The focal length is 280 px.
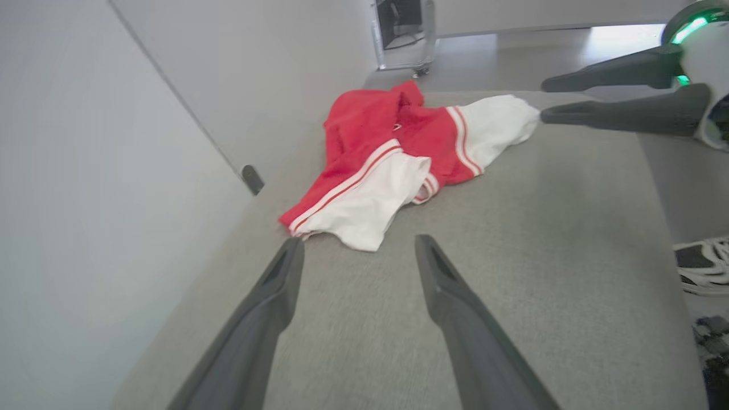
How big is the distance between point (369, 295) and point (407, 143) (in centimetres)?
19.6

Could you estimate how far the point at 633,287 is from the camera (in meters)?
0.239

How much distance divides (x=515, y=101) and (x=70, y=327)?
70.6 cm

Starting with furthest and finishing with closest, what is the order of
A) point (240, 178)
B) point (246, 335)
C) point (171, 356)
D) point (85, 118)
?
point (240, 178)
point (85, 118)
point (171, 356)
point (246, 335)

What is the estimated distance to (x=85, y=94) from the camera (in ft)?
1.184

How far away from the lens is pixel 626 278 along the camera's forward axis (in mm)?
245

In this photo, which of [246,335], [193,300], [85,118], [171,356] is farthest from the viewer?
[85,118]

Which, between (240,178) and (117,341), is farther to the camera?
(240,178)

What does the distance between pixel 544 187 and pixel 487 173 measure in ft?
0.214

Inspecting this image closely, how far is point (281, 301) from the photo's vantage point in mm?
81

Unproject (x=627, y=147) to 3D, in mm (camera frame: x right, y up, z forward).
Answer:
(327, 88, 334)

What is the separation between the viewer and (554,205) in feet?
1.004

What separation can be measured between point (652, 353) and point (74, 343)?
67.7 centimetres

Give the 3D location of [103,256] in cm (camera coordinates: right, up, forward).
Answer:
(-39.5, -5.9, 40.5)

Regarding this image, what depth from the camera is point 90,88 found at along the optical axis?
0.365 metres

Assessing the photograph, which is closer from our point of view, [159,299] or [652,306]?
[652,306]

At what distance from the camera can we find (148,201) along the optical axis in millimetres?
455

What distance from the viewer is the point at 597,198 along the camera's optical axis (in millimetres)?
301

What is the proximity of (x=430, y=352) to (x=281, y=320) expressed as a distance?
0.180 m

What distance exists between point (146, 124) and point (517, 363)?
0.570m

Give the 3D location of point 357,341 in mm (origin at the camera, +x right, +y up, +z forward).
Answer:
(-6, -106, 239)

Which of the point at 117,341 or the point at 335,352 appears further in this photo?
the point at 117,341

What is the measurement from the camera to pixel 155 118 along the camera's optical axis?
0.448 m
